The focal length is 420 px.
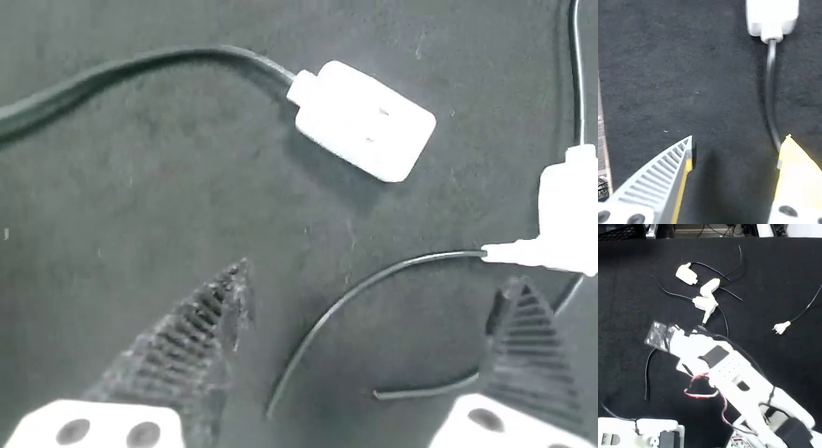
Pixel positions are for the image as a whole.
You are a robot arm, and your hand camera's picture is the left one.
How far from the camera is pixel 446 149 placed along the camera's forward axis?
0.20 meters

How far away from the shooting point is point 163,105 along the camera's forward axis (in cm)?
17.1

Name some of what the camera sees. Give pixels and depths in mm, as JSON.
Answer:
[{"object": "white outlet socket", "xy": [364, 121], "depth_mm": 169}]

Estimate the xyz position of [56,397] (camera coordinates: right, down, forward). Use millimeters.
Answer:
(-94, 71, 169)

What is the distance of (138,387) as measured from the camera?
0.08m

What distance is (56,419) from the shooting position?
0.238 ft

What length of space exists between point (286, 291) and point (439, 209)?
7.9 centimetres

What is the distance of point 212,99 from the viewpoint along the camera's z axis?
0.571 feet

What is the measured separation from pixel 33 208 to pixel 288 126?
0.10 meters

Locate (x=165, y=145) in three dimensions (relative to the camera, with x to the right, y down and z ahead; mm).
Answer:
(-52, -29, 172)

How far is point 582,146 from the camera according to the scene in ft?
0.68

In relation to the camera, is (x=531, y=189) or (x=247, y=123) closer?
(x=247, y=123)

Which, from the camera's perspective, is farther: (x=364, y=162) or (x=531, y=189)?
(x=531, y=189)

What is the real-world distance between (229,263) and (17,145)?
0.302 ft

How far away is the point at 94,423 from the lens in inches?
2.82

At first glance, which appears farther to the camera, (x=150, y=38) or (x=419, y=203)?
(x=419, y=203)

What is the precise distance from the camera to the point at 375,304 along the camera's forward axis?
19.2cm

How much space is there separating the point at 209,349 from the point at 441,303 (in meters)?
0.14
